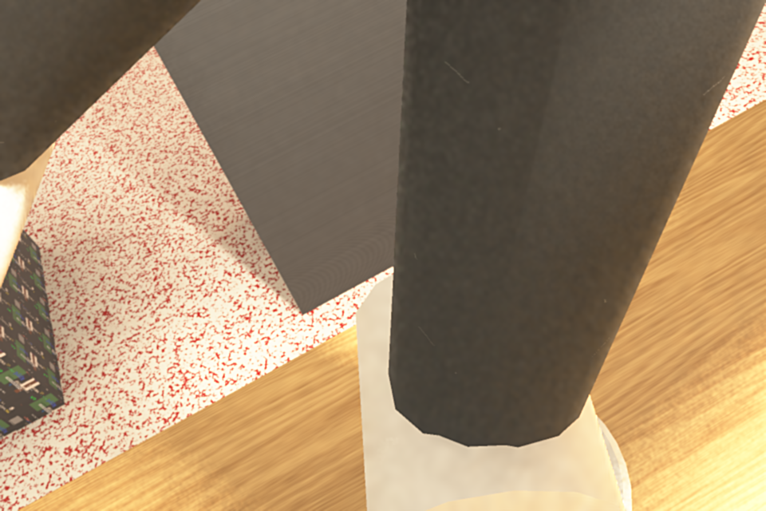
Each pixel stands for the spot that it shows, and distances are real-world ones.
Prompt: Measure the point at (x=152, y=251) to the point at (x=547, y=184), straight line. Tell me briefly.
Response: Somewhere around 152.4 cm.

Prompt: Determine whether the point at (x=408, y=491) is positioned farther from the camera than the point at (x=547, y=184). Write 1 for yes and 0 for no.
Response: 1

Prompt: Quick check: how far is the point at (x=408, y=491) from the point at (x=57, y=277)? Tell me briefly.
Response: Around 153.5 cm, point to point.

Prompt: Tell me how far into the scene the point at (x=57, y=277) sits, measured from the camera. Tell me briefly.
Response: Close to 160.8 cm.

